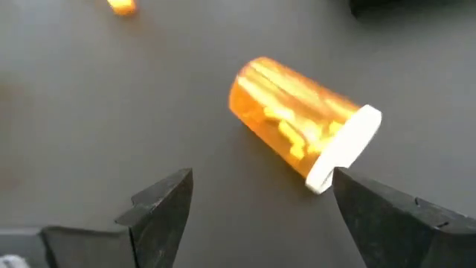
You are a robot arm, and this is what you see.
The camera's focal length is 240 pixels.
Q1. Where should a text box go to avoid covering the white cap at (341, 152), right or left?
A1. Left.

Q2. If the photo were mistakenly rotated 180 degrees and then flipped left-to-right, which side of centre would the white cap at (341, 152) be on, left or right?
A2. Right.

